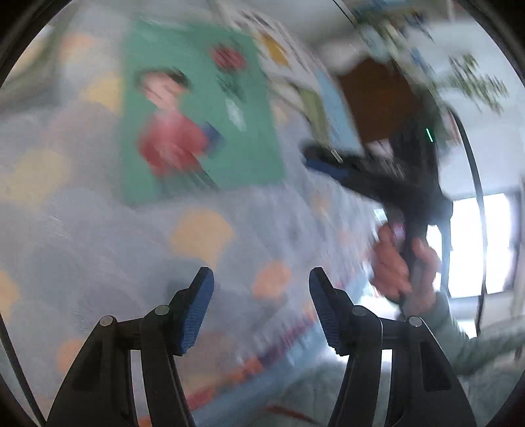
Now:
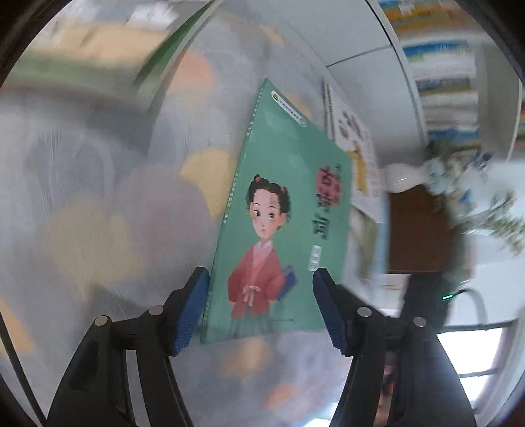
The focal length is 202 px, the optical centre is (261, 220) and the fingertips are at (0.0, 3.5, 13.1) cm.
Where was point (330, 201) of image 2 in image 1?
[236, 70]
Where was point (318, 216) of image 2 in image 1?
[225, 83]
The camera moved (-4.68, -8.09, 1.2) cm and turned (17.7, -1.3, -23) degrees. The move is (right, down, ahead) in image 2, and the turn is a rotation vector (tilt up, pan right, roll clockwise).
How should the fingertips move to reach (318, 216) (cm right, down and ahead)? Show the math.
In image 1: (225, 83)
Lens distortion: too large to triangulate
Estimated depth ≈ 20.7 cm
Right of the camera ≈ 6.0 cm
Down from the camera ≈ -0.4 cm
Offset = (right, down, depth) - fingertips = (6.0, -0.4, 20.7) - (0.0, 3.5, 13.1) = (6.0, -3.9, 7.6) cm
Between the fingers? no
